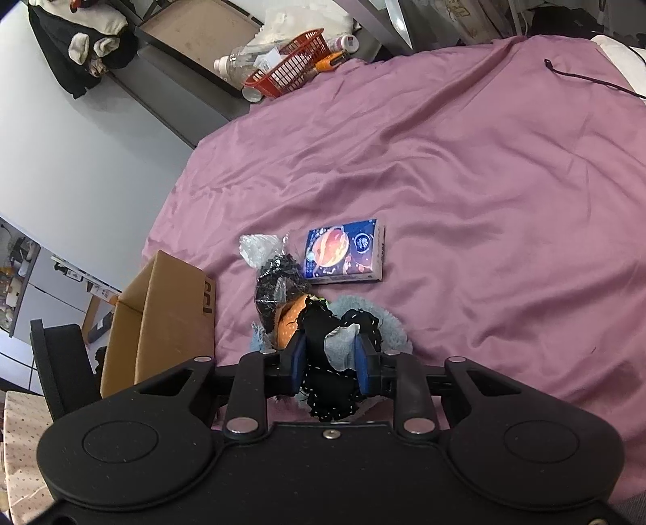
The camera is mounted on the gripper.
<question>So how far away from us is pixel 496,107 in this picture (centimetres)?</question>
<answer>26.3 cm</answer>
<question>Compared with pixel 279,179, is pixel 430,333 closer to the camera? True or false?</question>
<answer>true</answer>
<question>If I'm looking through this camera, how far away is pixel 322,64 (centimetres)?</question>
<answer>53.3 cm</answer>
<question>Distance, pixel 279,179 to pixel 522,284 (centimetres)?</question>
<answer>33.5 cm</answer>
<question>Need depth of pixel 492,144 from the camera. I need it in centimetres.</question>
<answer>24.8 cm</answer>
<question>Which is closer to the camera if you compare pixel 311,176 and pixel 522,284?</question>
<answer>pixel 522,284</answer>
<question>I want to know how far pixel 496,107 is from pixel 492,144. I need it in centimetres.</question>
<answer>6.4 cm</answer>
